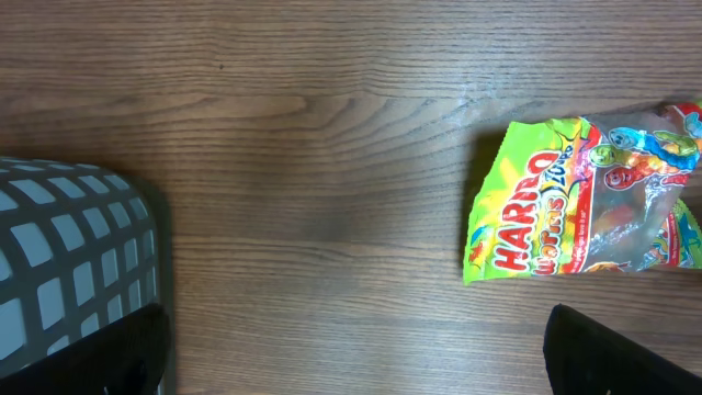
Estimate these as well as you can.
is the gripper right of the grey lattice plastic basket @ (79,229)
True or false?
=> true
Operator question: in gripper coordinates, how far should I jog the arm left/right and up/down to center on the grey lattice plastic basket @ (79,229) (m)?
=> left by 0.157 metres, then down by 0.033 metres
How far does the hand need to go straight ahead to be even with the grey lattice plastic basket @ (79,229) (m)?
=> 0.104 metres
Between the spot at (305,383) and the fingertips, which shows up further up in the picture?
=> the fingertips
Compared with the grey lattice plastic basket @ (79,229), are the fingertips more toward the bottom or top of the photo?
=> bottom
